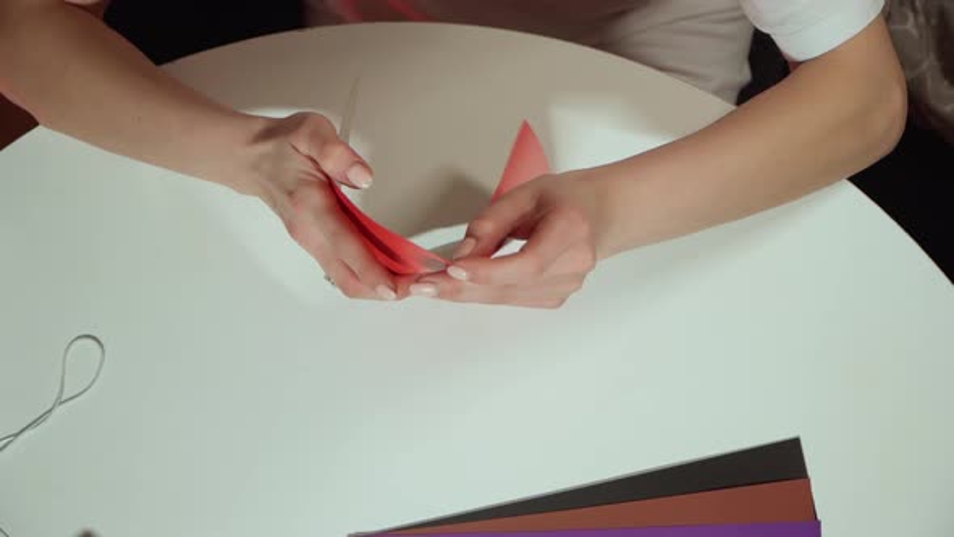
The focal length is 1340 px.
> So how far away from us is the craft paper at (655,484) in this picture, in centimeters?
Roughly 85.7cm.
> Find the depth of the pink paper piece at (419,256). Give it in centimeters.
Roughly 83.4cm.
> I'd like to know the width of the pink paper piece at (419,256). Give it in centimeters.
Roughly 8.9cm.
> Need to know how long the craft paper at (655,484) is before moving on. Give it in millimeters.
Roughly 272mm.
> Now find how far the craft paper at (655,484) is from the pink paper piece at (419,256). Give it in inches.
Roughly 8.3in.
